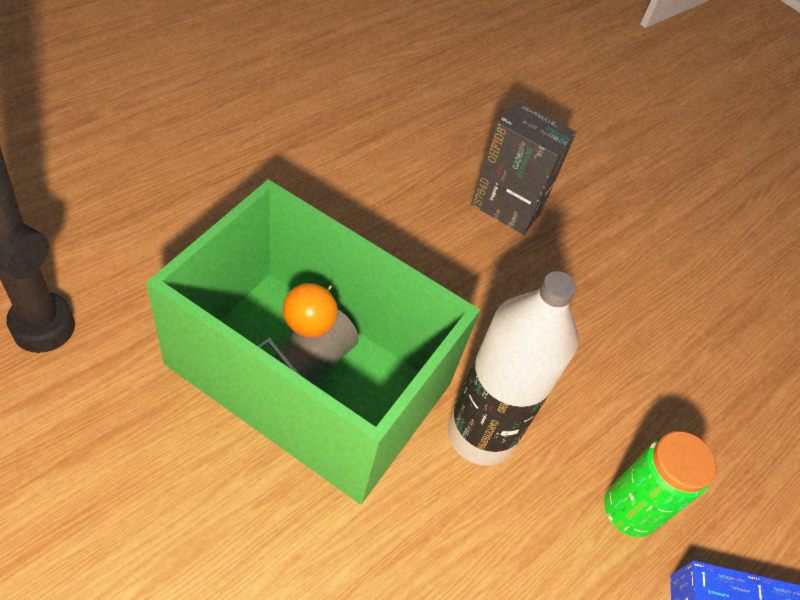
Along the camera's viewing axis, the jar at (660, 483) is 78.2 cm out.
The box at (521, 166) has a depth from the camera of 105.5 cm.
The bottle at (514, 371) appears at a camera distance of 74.0 cm.
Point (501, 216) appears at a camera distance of 114.1 cm.
